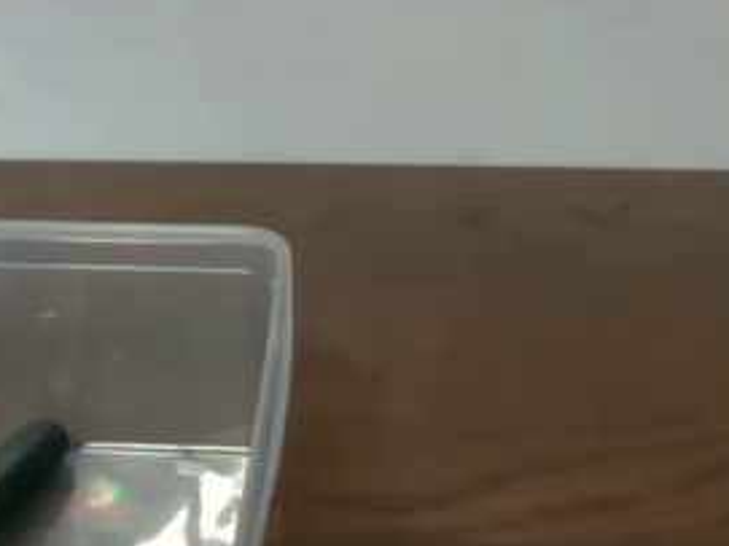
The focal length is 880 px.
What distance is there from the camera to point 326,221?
1.785ft

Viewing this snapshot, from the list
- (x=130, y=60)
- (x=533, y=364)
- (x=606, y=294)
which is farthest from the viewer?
(x=130, y=60)

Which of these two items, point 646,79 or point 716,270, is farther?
point 646,79

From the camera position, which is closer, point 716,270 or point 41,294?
point 41,294

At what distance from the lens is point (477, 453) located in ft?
1.198

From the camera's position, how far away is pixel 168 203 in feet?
1.836

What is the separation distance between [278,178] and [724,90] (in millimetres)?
312

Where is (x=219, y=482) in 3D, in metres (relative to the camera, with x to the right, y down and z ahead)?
(-0.058, 0.083, 0.345)

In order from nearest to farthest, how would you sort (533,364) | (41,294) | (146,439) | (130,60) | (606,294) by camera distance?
(41,294) → (146,439) → (533,364) → (606,294) → (130,60)

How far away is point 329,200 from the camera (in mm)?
567

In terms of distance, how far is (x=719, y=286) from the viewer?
0.488 metres

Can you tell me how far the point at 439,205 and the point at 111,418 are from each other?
0.922 feet

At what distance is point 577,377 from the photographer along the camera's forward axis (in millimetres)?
412

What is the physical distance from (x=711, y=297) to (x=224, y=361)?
0.920 ft

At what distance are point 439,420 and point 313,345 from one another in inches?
3.14

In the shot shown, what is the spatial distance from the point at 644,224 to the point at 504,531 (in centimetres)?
28.7

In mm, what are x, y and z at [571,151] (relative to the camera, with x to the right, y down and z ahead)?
(146, -85, 618)

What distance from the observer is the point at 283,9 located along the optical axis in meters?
0.558

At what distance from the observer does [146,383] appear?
0.345 meters

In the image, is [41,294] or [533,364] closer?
[41,294]

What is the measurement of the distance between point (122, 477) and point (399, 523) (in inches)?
4.39

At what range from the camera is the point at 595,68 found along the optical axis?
1.925 feet

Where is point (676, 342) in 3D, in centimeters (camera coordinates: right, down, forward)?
(15.7, 3.5, 43.9)
